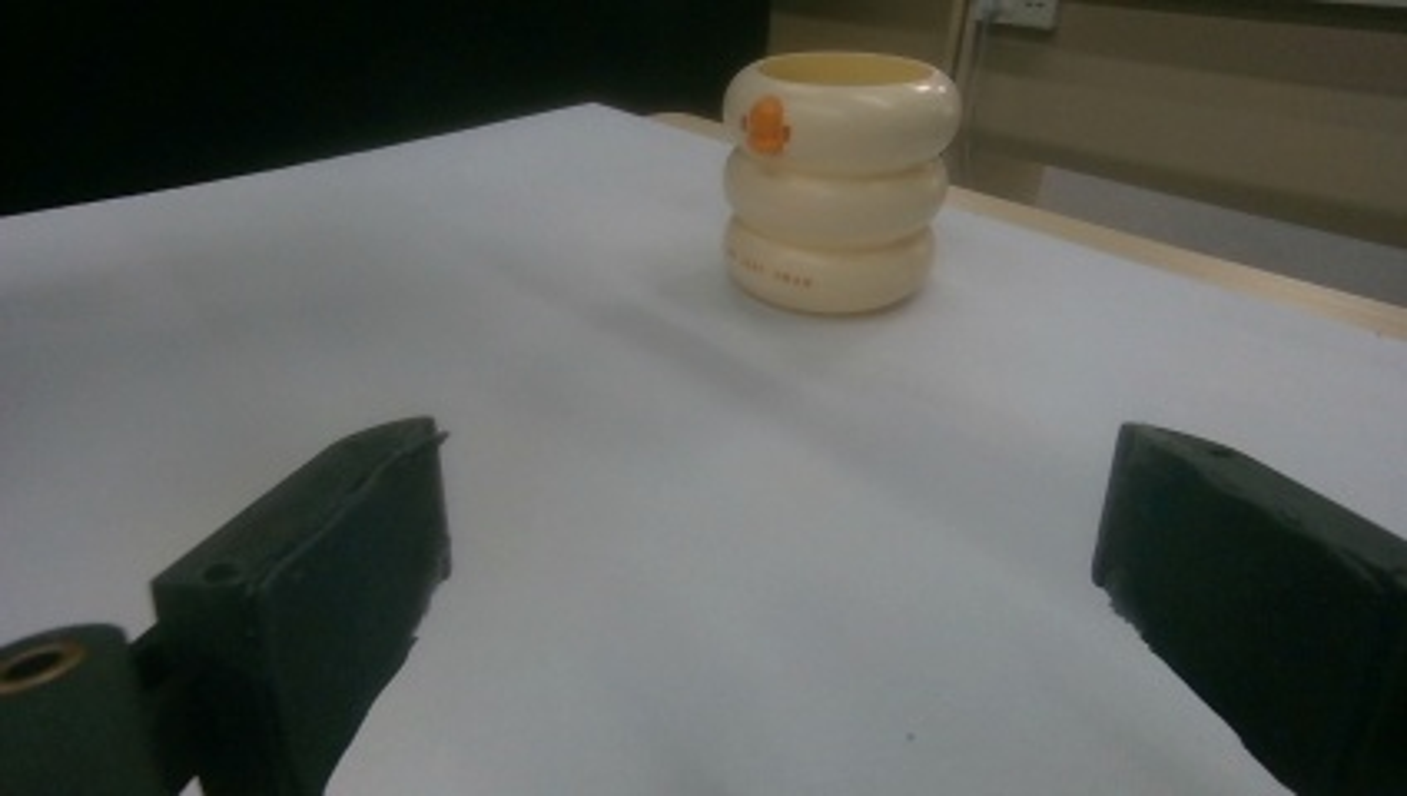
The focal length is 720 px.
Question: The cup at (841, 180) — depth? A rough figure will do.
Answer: 30 centimetres

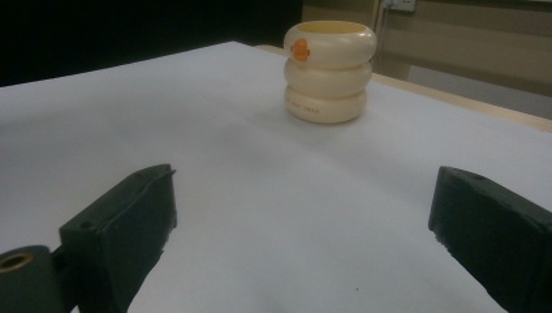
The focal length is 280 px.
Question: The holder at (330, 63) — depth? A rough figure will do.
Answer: 29 centimetres

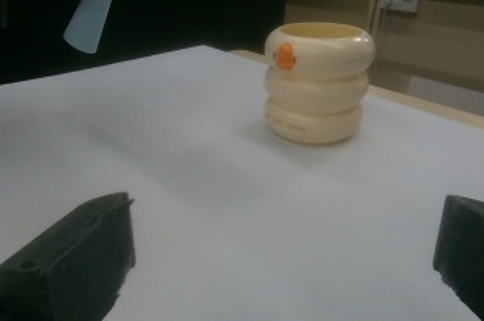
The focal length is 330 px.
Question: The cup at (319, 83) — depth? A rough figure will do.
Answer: 29 centimetres

